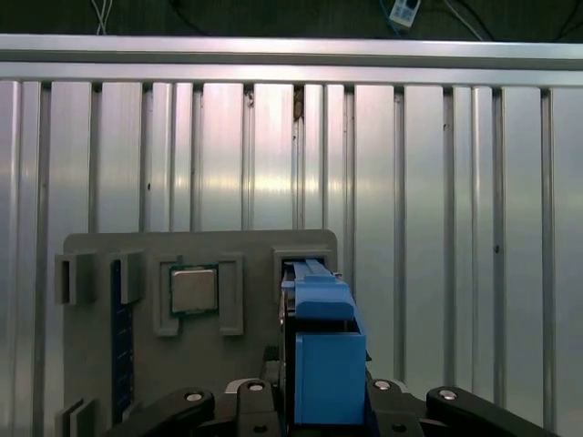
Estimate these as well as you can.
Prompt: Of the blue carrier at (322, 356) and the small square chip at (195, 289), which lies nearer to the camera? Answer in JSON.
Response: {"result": "blue carrier"}

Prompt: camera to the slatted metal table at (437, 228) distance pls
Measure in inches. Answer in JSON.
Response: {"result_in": 11.3}

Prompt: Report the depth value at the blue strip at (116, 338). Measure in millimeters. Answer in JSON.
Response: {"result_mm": 251}

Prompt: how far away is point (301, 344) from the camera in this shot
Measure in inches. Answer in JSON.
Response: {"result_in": 4.3}

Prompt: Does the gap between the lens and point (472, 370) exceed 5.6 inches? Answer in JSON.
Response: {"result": true}

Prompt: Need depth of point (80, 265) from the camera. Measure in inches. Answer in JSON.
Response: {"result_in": 10.1}

